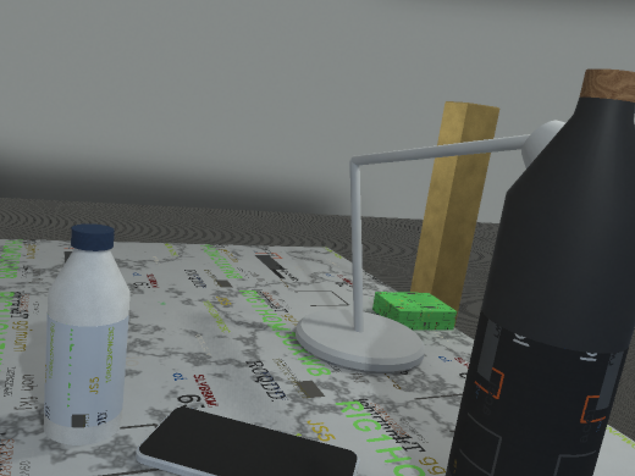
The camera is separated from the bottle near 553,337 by 33.1 cm.
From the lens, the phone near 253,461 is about 42.4 cm away.
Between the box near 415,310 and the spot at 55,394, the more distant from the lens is the box near 415,310.
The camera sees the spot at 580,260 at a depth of 32.0 cm.
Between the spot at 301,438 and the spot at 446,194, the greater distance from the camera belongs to the spot at 446,194.
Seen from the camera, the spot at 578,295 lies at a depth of 32.3 cm.
